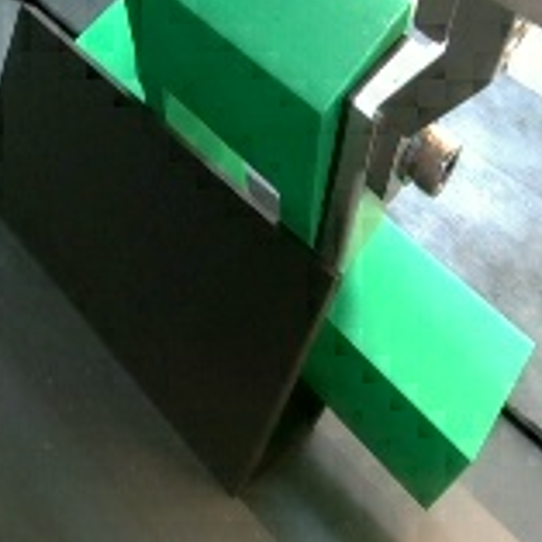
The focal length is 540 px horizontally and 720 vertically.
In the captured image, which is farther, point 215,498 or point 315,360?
point 315,360

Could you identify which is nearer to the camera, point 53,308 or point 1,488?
point 1,488

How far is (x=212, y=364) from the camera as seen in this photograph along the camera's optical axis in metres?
0.14

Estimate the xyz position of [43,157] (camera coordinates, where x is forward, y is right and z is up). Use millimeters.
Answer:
(158, -70, 26)

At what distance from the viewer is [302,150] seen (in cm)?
11.2

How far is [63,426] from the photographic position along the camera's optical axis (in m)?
0.12

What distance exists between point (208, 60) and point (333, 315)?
6.1 centimetres

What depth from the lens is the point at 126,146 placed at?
0.474 ft

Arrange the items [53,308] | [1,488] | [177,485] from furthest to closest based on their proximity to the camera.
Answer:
[53,308]
[177,485]
[1,488]

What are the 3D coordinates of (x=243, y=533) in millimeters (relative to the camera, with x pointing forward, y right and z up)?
(127, -7, -46)

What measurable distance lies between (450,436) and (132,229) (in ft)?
0.29

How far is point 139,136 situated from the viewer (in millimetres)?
142

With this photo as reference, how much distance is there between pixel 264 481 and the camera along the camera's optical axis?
146 mm

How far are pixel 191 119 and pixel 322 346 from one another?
60mm

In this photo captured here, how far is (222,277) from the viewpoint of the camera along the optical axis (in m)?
0.13

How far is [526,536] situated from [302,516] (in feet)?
0.38

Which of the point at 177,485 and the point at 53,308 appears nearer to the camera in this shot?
the point at 177,485

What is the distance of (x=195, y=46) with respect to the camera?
11.8 centimetres

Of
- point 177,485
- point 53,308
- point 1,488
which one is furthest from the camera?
point 53,308

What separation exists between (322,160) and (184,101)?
1.60 inches

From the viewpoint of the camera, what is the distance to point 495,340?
0.473 feet

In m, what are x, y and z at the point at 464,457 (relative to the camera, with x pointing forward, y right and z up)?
(0.134, 0.045, -0.033)

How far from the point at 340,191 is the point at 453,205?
0.29 meters
